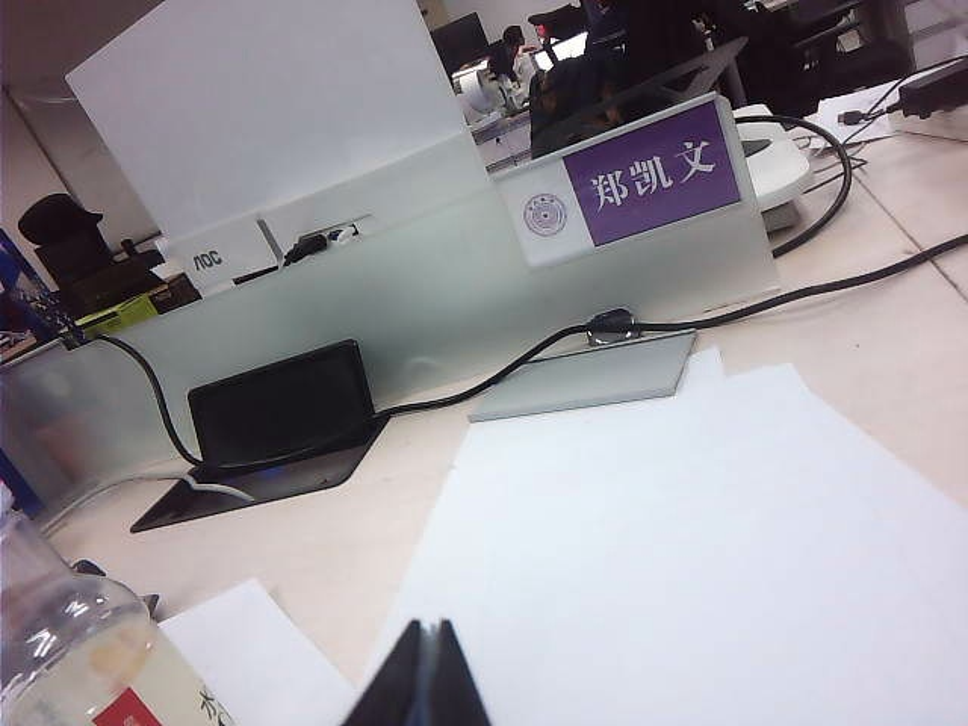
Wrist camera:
Input: Is the bottle near (x=85, y=657) left or right of the gripper, and by how much in cm?
Output: For the bottle near (x=85, y=657): 13.9 centimetres to the left.
Input: Along the tool's pointing axis, how far past the tip is the bottle near (x=85, y=657) in cm?
Output: About 9.0 centimetres along the axis.
